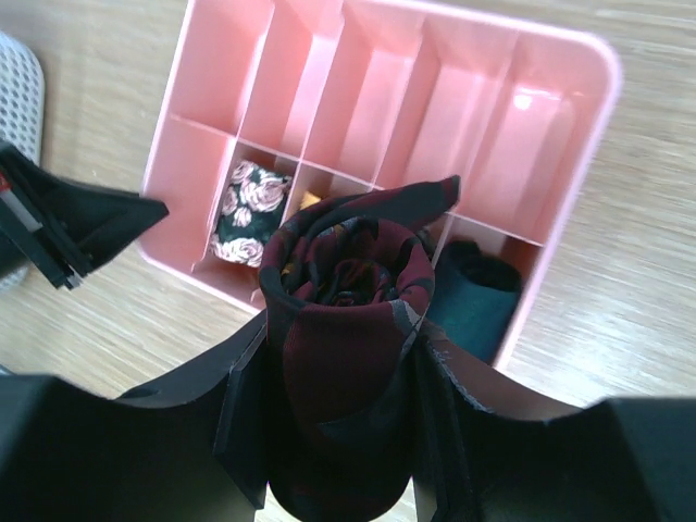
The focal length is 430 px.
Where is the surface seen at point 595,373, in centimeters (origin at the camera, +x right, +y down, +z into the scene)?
(18.5, 8.5, 31.8)

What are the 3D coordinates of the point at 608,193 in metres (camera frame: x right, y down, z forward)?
(0.188, -0.049, 0.307)

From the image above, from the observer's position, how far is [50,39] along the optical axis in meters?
0.498

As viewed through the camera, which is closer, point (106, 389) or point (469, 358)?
point (469, 358)

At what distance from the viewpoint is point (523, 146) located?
0.325 metres

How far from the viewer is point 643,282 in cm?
30.3

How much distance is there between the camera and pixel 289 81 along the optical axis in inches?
14.80

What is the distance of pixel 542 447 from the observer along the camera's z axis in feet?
0.149

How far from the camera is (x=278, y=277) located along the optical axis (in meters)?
0.107

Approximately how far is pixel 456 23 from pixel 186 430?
0.285 meters

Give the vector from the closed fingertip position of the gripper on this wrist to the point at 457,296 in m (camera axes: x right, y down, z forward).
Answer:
(0.067, 0.004, 0.107)

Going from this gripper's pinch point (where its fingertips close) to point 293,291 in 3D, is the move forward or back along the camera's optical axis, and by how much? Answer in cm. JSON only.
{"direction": "back", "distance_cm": 3.4}

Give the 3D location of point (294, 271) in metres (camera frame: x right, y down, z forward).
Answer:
(-0.015, 0.003, 0.117)

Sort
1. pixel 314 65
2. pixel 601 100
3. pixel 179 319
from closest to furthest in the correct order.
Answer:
pixel 601 100 → pixel 314 65 → pixel 179 319

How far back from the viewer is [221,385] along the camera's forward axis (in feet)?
0.250

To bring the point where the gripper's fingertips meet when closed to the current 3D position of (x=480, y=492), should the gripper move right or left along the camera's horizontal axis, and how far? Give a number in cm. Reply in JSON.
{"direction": "right", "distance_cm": 2.2}

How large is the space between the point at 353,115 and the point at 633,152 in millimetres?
217

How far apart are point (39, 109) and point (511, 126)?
524 millimetres

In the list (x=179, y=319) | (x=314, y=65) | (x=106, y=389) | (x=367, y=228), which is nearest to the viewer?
(x=367, y=228)

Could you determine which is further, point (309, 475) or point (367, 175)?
point (367, 175)

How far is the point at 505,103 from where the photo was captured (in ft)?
1.074

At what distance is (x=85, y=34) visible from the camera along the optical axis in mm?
477

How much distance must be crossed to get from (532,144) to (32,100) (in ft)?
1.766

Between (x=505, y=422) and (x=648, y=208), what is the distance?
1.058ft

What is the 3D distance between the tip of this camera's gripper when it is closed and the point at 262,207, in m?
0.186

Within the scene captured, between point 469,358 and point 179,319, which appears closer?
point 469,358

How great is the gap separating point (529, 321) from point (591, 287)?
2.01 inches
